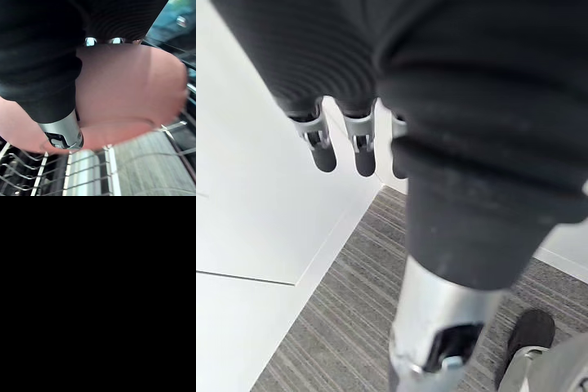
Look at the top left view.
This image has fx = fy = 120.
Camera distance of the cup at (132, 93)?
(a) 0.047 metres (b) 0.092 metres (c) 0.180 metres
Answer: (b)
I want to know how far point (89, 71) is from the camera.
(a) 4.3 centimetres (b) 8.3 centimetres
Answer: (b)
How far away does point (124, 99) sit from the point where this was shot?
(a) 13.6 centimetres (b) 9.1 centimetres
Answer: (b)
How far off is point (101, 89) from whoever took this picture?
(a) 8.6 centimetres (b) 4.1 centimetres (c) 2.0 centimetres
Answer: (a)
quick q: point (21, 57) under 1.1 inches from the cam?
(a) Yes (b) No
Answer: (b)
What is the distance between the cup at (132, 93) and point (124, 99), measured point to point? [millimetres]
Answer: 7 millimetres
